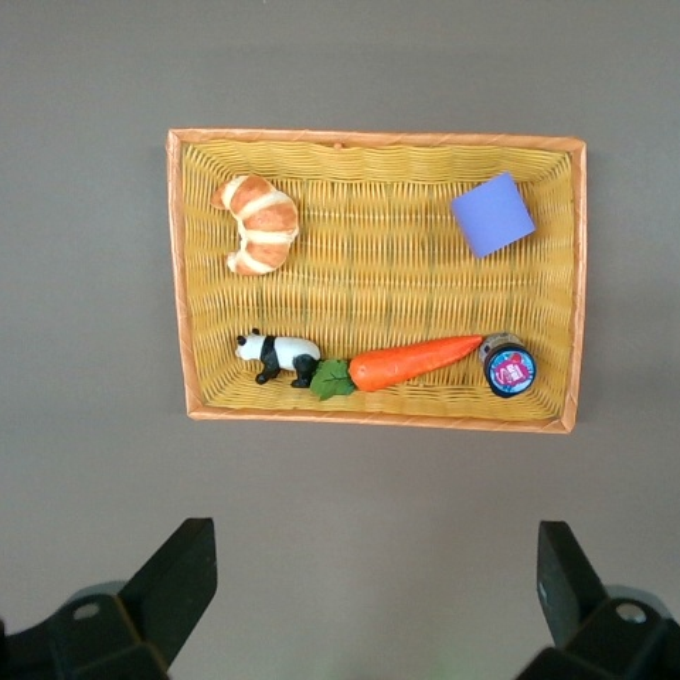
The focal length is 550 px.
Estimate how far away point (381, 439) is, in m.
0.624
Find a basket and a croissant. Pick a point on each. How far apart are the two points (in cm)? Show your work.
Basket: pixel (383, 272), depth ≈ 58.9 cm
Croissant: pixel (267, 216), depth ≈ 53.6 cm
Gap in the image plane ≈ 12.1 cm
Depth gap = 58.9 - 53.6 = 5.3 cm
Distance = √(gap in the image plane² + depth gap²) = √(12.1² + 5.3²) = 13.2 cm
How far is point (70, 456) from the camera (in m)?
0.638
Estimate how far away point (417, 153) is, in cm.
52.2
